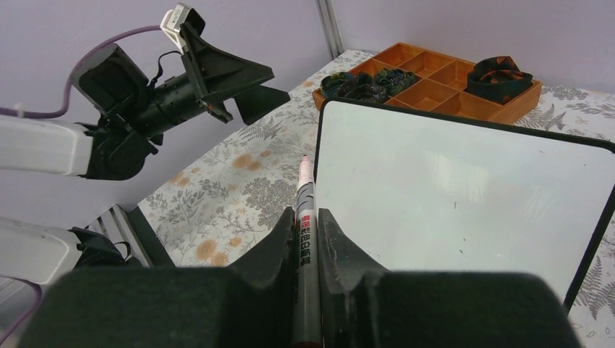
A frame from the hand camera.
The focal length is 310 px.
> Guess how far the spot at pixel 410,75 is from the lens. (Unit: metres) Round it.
0.63 metres.
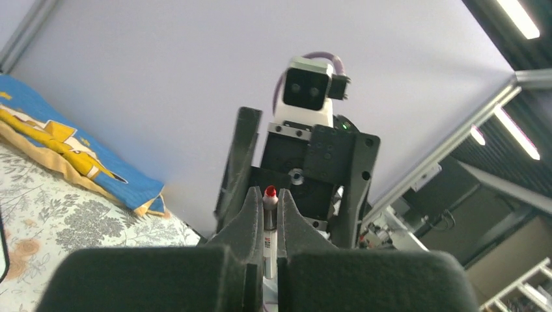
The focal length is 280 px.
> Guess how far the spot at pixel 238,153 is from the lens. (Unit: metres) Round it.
0.23 metres.
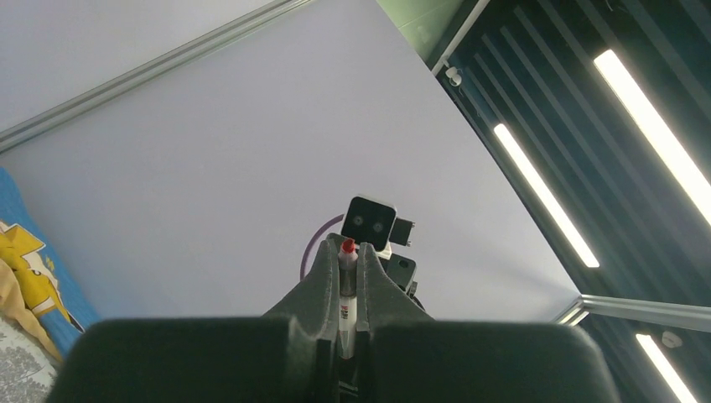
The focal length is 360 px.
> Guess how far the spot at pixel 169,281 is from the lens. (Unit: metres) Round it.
0.77 metres.
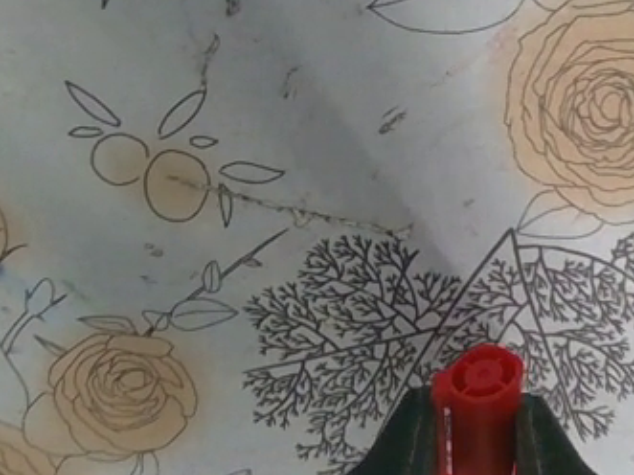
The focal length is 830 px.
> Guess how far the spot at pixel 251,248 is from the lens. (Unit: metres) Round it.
0.15 metres.
